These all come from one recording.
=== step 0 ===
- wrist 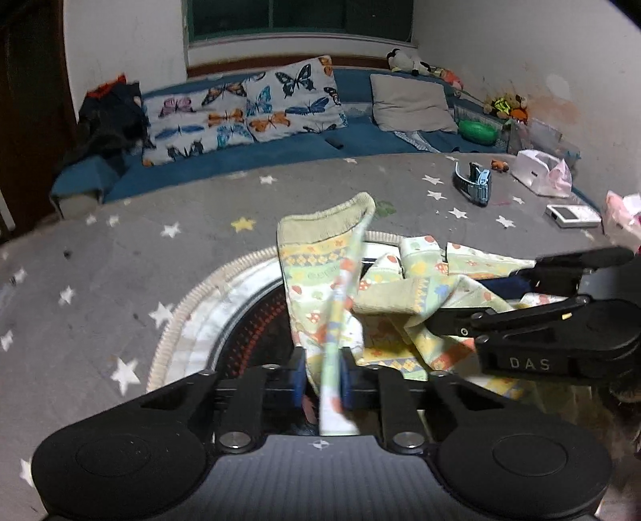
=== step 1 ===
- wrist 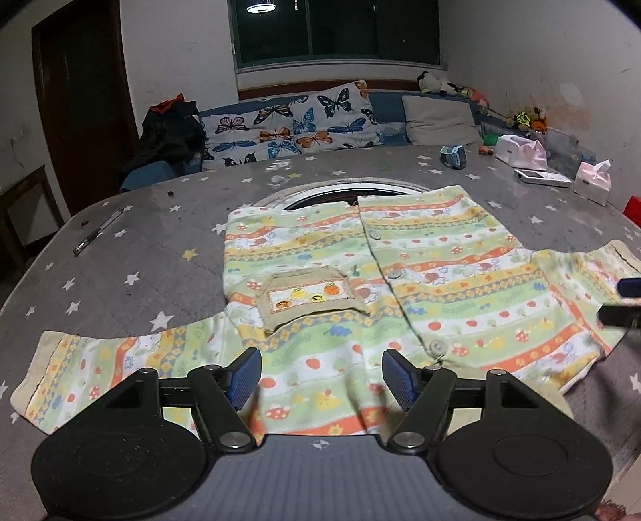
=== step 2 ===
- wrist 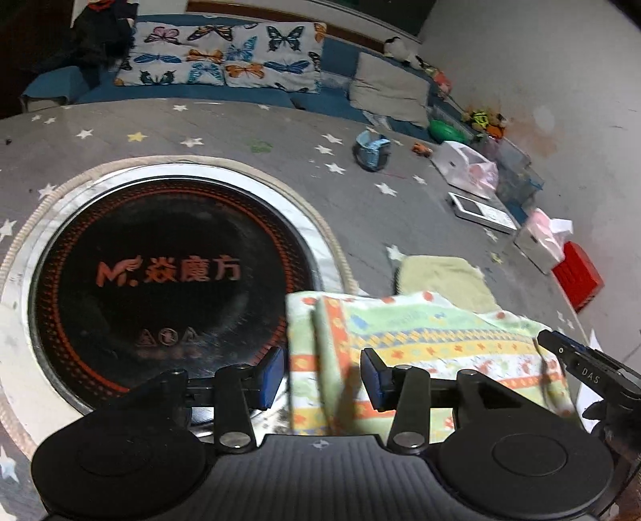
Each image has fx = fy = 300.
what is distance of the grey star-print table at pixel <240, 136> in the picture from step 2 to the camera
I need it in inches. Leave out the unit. 13.3
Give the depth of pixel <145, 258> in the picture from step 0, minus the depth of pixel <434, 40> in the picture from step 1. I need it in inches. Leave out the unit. -76.2
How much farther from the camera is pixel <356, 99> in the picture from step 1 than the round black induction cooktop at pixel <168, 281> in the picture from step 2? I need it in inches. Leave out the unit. 60.2
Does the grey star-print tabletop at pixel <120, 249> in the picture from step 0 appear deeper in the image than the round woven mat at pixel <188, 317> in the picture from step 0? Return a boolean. true
